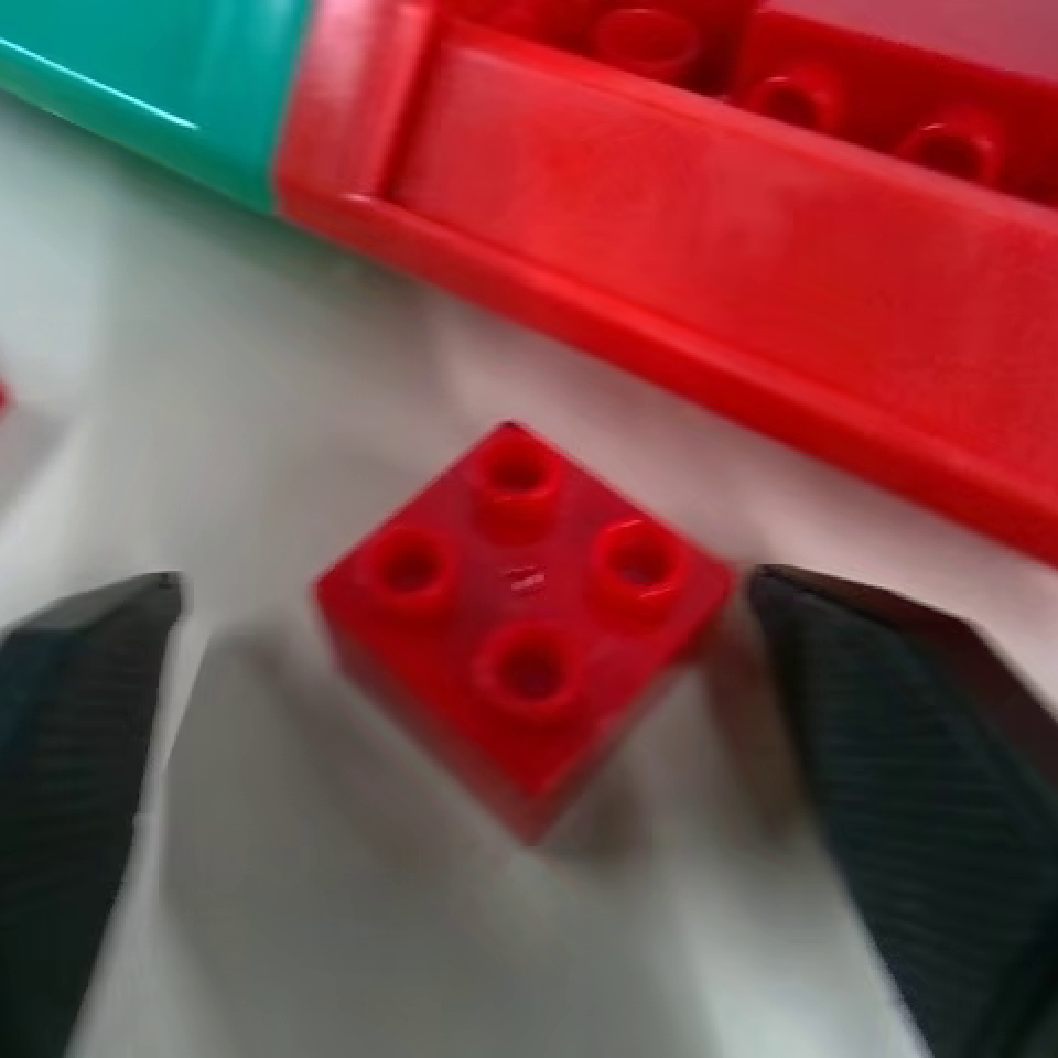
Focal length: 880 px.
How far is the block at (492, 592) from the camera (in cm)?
9.0
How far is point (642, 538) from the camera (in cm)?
9.0
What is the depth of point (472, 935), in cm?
8.9
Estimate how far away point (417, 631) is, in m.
0.09
